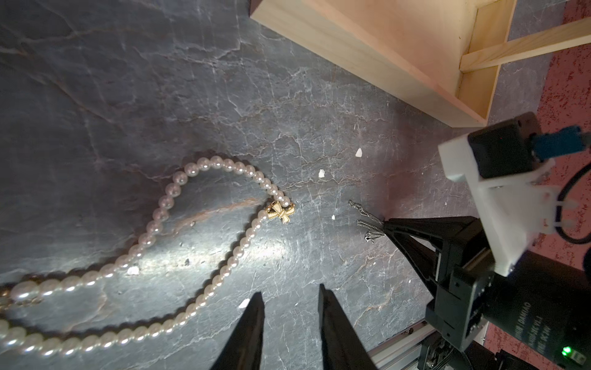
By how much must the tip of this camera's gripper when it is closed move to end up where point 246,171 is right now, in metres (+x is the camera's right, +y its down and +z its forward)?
(-0.032, -0.058, 0.044)

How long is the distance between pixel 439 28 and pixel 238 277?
318 mm

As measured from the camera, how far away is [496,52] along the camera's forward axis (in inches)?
9.54

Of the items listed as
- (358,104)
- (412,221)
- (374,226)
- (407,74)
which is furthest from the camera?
(374,226)

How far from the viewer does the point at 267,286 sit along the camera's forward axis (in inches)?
6.71

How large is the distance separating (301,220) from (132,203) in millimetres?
116

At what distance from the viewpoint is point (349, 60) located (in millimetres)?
159

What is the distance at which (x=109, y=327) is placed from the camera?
117 mm

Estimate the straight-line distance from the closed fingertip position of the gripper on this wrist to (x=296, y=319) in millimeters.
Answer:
120

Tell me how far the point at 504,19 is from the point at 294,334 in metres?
0.41

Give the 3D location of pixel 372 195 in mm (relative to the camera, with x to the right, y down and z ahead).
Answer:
(85, 12, 223)

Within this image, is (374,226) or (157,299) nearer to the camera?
(157,299)

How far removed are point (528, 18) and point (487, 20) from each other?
0.746ft

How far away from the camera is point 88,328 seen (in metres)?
0.11

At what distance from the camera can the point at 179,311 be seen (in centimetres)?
13.6

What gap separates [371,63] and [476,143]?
8.8cm

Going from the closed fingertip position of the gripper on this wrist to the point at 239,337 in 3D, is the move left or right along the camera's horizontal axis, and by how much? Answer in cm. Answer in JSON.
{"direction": "left", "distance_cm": 1.8}

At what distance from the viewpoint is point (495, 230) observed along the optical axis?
0.441ft

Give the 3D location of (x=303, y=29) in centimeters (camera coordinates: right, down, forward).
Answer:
(0.7, -9.1, 13.1)

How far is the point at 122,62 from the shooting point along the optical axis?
102 mm

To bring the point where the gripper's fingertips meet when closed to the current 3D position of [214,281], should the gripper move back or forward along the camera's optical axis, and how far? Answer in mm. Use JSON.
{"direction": "forward", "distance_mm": 46}

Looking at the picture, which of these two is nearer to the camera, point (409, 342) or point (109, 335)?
point (109, 335)

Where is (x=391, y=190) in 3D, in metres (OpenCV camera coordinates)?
(0.115, 0.007, 0.241)

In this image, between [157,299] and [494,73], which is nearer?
[157,299]

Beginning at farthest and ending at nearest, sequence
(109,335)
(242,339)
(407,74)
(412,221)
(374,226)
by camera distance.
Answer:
1. (374,226)
2. (412,221)
3. (407,74)
4. (109,335)
5. (242,339)

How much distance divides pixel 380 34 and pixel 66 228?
10.03 inches

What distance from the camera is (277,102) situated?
149 mm
